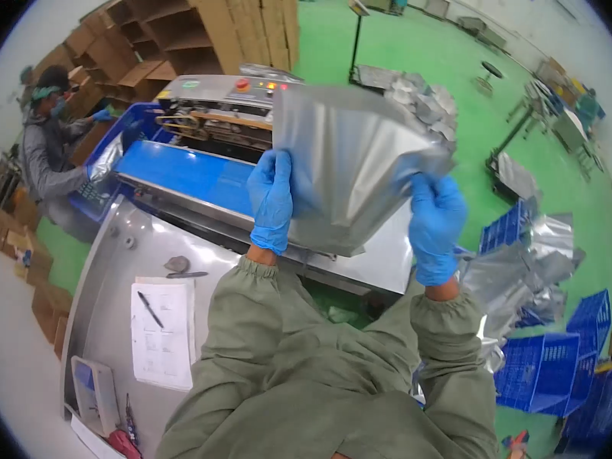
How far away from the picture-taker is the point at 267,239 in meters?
0.310

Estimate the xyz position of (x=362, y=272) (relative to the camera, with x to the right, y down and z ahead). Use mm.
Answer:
(149, 113, 601)

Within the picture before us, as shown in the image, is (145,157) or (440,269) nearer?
(440,269)

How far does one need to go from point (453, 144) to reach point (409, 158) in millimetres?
851

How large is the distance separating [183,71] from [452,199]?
54.63 inches

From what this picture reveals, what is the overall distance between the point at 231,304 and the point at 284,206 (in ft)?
0.539

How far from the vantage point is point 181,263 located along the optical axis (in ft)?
1.962

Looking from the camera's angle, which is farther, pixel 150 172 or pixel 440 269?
pixel 150 172

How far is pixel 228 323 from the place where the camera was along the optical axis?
31.7cm

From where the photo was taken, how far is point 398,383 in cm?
43.9

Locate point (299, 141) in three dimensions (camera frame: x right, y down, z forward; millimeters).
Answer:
(-8, -97, 247)

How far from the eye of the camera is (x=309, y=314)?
25.05 inches

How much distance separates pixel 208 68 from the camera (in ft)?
3.015

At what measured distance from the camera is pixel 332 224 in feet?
1.052

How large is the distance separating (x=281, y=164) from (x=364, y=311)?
2.912 ft

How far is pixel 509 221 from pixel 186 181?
1425mm

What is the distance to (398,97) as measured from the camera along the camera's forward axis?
2.979 feet

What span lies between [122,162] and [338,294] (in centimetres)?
105.7

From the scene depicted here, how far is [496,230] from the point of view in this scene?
997 mm

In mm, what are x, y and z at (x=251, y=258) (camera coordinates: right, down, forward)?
(-75, 40, 319)
